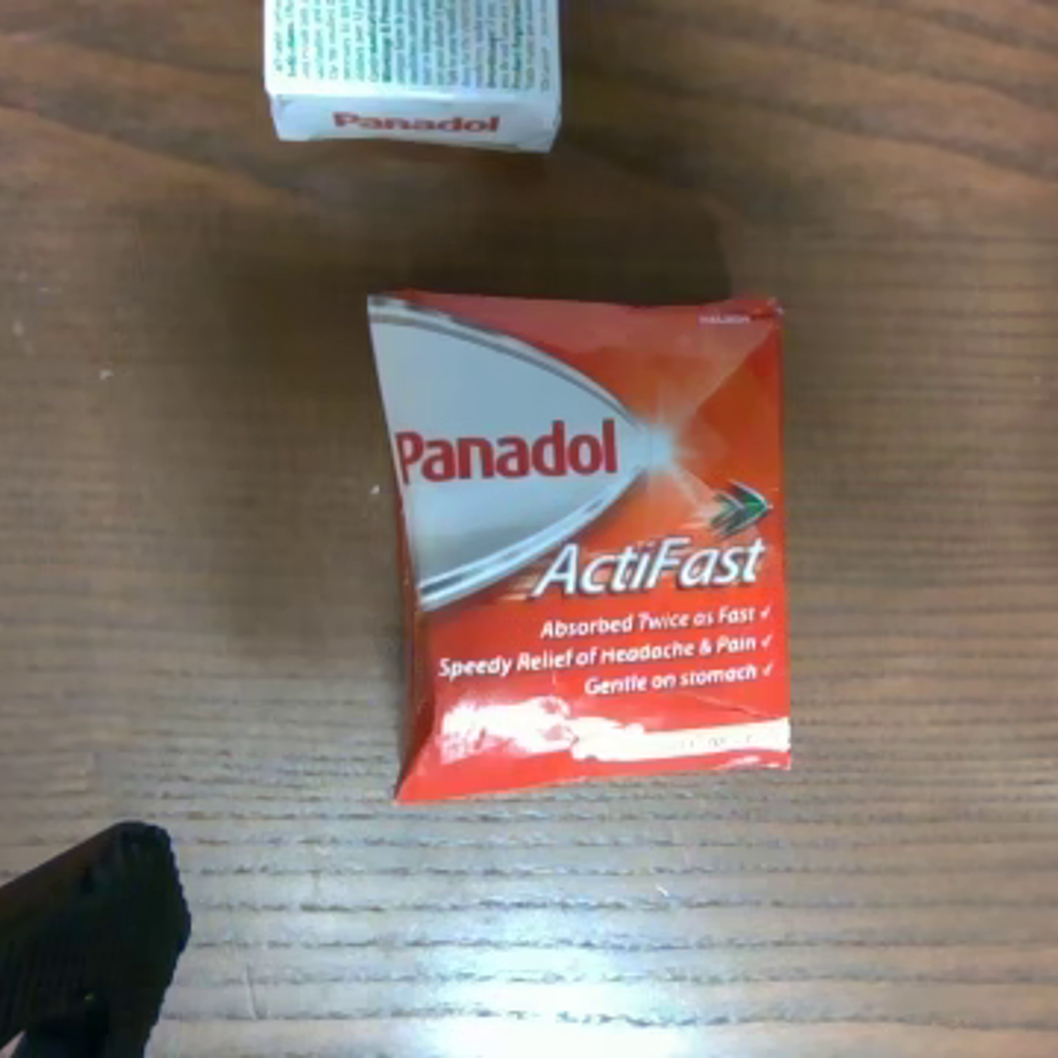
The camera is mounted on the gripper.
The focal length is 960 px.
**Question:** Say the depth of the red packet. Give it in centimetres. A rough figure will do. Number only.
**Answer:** 15

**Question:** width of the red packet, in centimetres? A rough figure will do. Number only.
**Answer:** 6

